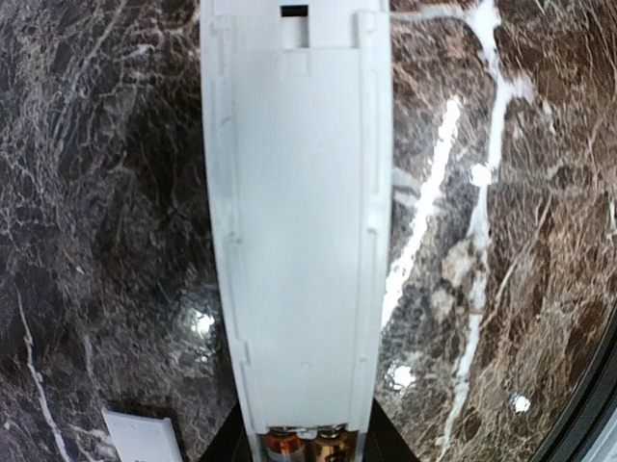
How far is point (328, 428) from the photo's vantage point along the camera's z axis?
0.219 feet

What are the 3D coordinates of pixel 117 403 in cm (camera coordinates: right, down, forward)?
(-6.9, 6.5, 10.0)

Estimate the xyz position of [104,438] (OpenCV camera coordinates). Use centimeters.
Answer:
(-8.2, 8.6, 10.3)

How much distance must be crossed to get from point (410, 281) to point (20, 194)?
138 millimetres

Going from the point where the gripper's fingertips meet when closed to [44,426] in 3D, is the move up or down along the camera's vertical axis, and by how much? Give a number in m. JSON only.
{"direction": "down", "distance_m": 0.036}

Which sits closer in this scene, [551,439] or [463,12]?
[463,12]

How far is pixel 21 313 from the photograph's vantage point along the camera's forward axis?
95 millimetres

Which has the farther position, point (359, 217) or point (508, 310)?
point (508, 310)

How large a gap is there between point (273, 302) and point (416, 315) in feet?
0.201

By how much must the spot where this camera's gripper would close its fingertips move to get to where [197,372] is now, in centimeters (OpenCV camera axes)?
(-3.6, -0.8, 0.6)

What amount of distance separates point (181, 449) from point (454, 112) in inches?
6.02

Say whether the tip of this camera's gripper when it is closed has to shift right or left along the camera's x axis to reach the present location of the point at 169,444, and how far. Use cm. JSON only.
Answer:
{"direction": "left", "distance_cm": 5.0}

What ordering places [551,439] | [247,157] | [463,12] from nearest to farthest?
[247,157], [463,12], [551,439]

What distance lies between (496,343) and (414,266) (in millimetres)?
47

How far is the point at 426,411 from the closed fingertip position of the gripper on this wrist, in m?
0.047

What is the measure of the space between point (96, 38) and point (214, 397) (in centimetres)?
12.8

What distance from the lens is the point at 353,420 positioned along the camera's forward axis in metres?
0.066

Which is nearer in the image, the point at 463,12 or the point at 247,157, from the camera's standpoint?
the point at 247,157

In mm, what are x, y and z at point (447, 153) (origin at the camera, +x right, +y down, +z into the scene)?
(45, -24, 92)

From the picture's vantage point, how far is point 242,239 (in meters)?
0.051

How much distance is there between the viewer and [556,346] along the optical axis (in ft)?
0.335

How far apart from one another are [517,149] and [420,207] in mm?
42

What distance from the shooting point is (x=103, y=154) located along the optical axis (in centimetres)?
8.9

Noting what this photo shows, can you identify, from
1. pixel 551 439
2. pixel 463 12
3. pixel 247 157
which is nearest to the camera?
pixel 247 157

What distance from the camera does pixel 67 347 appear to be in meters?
0.097

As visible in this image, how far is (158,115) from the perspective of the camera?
0.088 m

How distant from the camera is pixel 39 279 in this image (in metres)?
0.094
